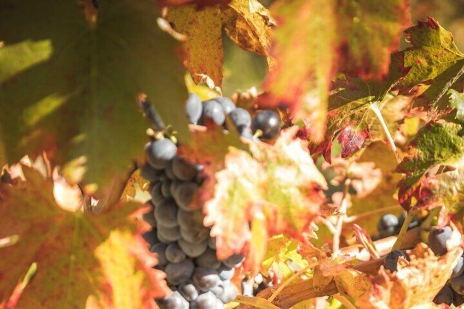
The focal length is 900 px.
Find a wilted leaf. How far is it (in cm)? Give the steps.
Location: (264, 193)
Edge pixels: (212, 233), (311, 158)
Span in pixels = √((311 - 212)² + (233 - 158)²) = 124 px
True span ≈ 5.4 cm
Distance from the camera = focal length · true span / span in pixels = 900 · 5.4 / 124 = 39.2 cm
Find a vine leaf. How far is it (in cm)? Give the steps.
Location: (358, 116)
Edge pixels: (310, 149), (405, 96)
Span in pixels = √((405 - 310)² + (149 - 96)²) = 109 px
True span ≈ 5.7 cm
Distance from the camera = focal length · true span / span in pixels = 900 · 5.7 / 109 = 47.1 cm
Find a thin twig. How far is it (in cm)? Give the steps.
Location: (342, 216)
Edge pixels: (334, 251), (348, 167)
Span in pixels = √((348 - 334)² + (251 - 167)²) = 85 px
True span ≈ 5.2 cm
Distance from the camera = focal length · true span / span in pixels = 900 · 5.2 / 85 = 55.1 cm
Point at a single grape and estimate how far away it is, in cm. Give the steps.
Location: (160, 152)
Edge pixels: (148, 162), (173, 143)
Span in pixels = √((173 - 148)² + (162 - 143)²) = 31 px
True span ≈ 1.4 cm
Distance from the camera = focal length · true span / span in pixels = 900 · 1.4 / 31 = 40.6 cm
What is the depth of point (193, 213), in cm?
39.8
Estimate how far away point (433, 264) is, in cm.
42.3
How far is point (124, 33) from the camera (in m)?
0.353
